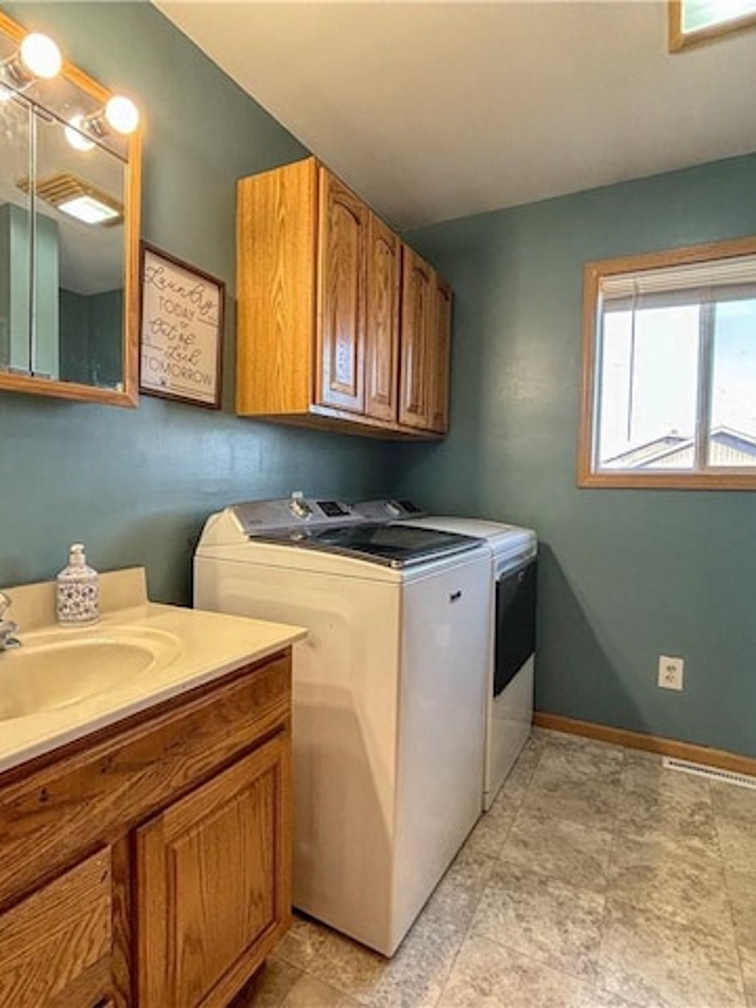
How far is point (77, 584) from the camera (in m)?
1.20
